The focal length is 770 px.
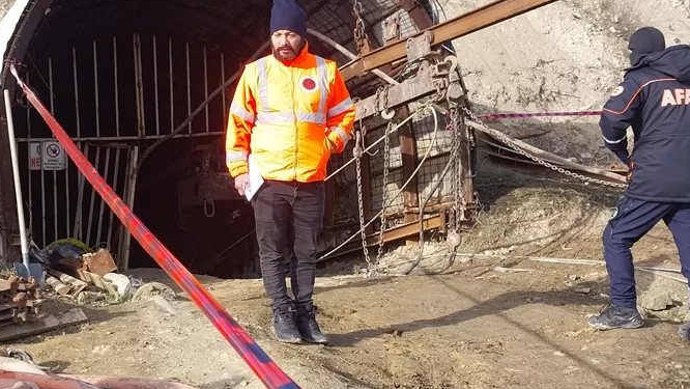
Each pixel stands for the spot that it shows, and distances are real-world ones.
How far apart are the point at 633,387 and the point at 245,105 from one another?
253cm

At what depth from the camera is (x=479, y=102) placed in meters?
14.3

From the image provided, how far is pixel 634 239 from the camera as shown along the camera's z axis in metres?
4.77

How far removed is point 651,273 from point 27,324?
462cm

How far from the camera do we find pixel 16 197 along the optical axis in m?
6.63

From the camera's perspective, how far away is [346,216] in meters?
9.23

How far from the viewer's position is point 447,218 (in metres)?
7.94

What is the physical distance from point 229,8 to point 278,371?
7899mm

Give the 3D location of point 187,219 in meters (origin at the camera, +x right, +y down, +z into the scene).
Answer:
(-2.35, 0.37, 11.33)

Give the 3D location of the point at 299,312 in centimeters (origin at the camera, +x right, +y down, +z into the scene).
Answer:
(-27, 70, 459)

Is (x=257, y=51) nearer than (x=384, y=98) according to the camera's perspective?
No

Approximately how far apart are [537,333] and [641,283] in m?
1.60

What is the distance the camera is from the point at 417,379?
13.6 ft

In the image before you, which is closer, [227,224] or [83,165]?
[83,165]

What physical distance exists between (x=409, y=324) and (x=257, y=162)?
1.60m

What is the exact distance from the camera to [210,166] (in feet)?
35.2

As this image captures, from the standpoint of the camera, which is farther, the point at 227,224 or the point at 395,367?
the point at 227,224

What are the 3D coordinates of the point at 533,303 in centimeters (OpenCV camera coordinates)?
(133, 77, 568)

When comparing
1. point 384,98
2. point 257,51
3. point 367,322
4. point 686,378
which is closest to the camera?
point 686,378

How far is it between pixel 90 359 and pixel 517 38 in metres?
12.9

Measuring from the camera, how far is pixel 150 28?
10.4m

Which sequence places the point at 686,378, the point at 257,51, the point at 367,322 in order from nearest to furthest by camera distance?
1. the point at 686,378
2. the point at 367,322
3. the point at 257,51

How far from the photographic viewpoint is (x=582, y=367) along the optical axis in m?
4.32
